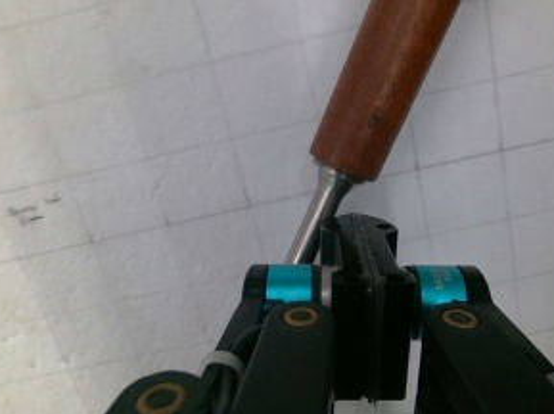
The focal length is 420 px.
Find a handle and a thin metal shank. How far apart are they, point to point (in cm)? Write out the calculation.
Handle: at (405, 23), depth: about 8.3 cm
Thin metal shank: at (336, 184), depth: about 9.8 cm
Offset in the image plane: about 3.4 cm
Depth offset = 9.8 - 8.3 = 1.5 cm
Total distance = sqrt(offset in the image plane^2 + depth offset^2) = sqrt(3.4^2 + 1.5^2) = 3.7 cm
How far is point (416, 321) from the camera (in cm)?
7.2
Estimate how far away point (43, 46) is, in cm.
10.6
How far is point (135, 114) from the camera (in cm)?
11.1
